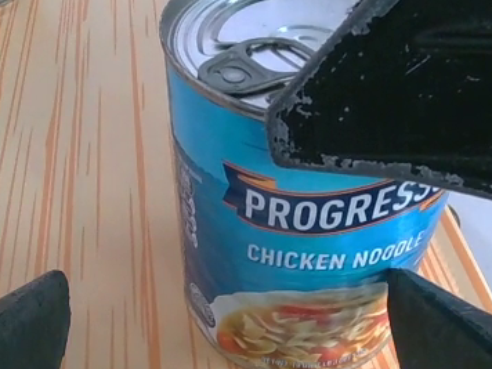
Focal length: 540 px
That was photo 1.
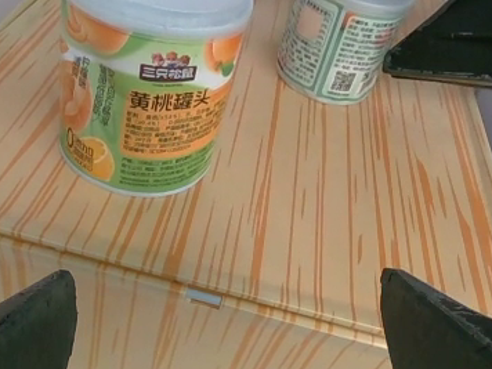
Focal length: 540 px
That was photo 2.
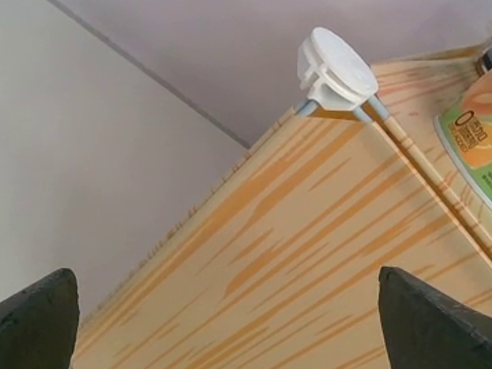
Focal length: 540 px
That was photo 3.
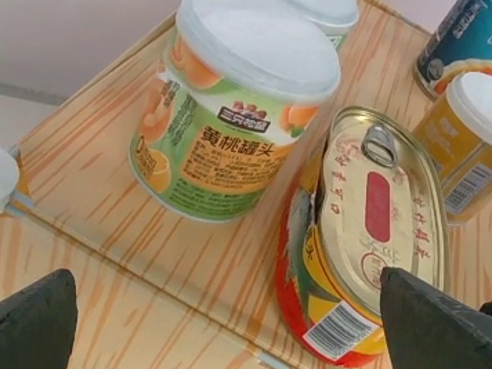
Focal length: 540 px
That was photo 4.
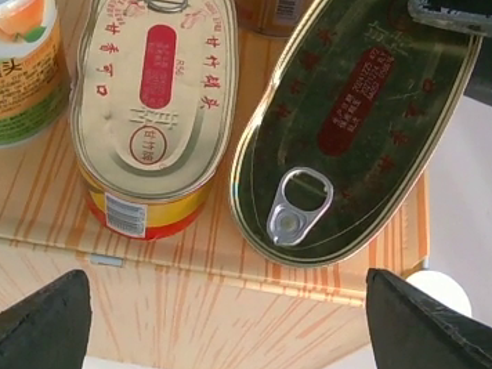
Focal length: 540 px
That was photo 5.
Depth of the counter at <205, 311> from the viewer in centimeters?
29.9 centimeters.
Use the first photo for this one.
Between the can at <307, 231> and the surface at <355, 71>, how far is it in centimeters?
4.7 centimeters.
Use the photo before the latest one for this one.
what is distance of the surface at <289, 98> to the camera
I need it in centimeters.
21.7 centimeters.
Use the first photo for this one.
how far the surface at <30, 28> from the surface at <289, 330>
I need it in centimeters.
26.5 centimeters.
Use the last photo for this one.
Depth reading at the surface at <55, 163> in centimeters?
26.0 centimeters.
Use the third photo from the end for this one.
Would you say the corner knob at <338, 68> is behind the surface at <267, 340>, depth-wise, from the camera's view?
No.
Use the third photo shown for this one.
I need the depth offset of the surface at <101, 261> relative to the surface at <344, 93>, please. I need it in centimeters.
26.7 centimeters.
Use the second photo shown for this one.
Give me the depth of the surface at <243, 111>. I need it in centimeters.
31.3 centimeters.
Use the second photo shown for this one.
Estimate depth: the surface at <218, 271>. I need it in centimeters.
21.8 centimeters.
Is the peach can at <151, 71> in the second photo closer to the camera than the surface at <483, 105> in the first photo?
No.
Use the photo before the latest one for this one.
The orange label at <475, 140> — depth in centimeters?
30.2 centimeters.
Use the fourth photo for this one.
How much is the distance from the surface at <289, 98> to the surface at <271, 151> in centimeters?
3.0 centimeters.
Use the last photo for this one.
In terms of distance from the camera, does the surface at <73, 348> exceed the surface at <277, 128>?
No.
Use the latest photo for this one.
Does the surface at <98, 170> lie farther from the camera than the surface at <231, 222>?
No.
